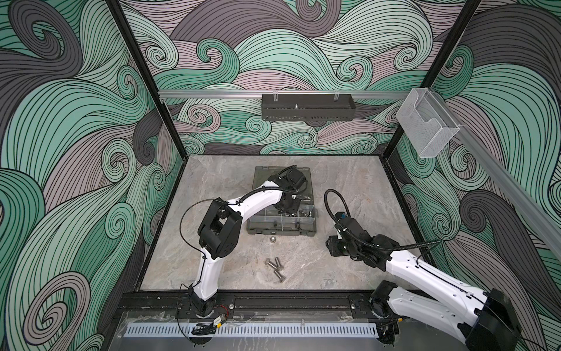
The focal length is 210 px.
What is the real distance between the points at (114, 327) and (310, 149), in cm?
112.9
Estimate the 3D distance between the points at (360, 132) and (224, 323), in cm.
107.2
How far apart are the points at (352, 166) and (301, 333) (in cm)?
81.8
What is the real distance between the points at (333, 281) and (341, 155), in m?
0.699
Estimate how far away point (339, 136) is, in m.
1.188
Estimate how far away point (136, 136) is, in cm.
86.1
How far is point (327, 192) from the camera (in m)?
0.732
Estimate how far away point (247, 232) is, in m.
0.920
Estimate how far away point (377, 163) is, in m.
1.204
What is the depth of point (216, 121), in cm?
111.2
